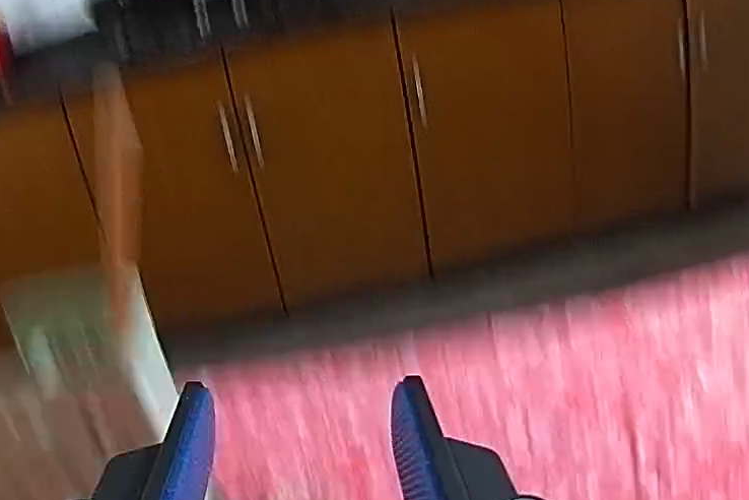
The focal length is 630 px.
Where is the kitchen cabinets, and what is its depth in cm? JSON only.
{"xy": [327, 149], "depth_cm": 145.2}
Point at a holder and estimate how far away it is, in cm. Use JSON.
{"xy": [73, 383], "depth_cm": 26.1}
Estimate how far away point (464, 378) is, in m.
0.418
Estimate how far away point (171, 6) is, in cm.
150.6
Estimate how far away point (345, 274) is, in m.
1.601
